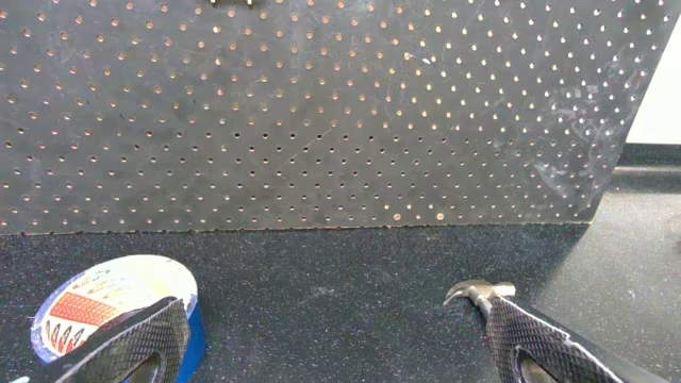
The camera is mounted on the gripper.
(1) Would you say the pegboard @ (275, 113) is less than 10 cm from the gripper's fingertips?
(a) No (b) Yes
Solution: a
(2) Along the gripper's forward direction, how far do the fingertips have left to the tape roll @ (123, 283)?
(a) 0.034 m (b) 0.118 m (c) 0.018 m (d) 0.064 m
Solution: b
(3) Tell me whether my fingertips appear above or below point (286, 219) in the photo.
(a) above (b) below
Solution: b
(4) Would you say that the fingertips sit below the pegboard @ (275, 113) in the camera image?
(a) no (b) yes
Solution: b
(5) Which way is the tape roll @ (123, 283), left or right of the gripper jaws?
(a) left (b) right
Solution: a
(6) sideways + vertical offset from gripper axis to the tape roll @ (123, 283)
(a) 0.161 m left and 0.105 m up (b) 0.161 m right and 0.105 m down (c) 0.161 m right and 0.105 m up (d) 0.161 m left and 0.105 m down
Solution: d
